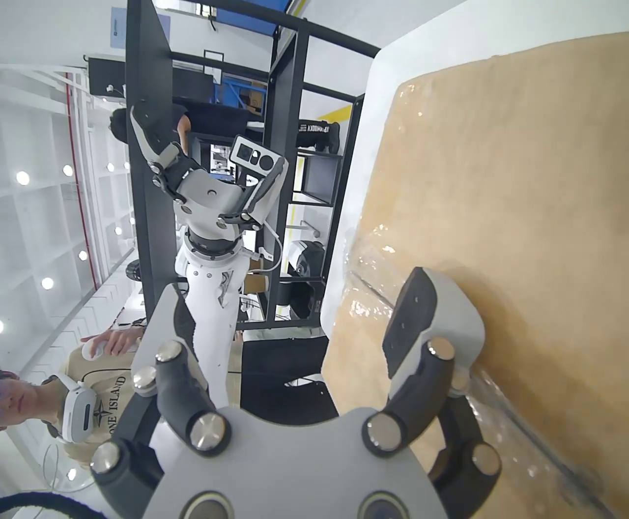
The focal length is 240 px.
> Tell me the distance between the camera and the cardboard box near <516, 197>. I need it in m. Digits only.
0.079
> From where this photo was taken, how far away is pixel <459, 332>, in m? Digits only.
0.076
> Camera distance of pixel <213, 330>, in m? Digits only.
0.348
